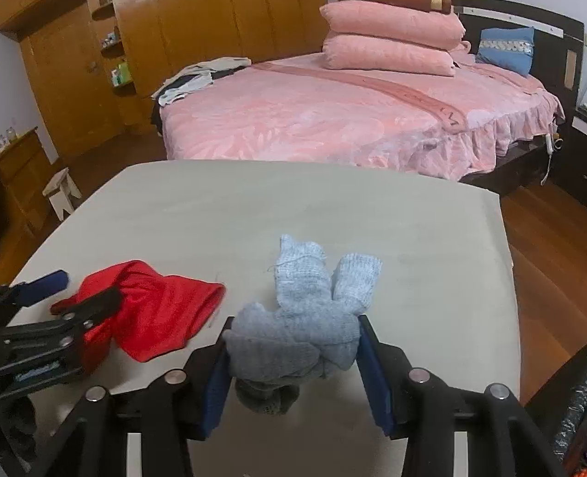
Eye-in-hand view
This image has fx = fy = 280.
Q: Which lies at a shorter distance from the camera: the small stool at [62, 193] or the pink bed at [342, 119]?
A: the pink bed
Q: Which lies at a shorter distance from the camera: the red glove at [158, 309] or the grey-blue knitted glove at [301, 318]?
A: the grey-blue knitted glove
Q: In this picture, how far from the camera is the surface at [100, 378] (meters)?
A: 0.157 meters
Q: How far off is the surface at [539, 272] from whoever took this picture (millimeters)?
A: 706 millimeters
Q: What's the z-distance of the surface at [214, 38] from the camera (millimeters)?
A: 2336 millimeters
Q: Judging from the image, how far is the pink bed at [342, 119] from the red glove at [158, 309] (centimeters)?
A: 56.4 centimeters
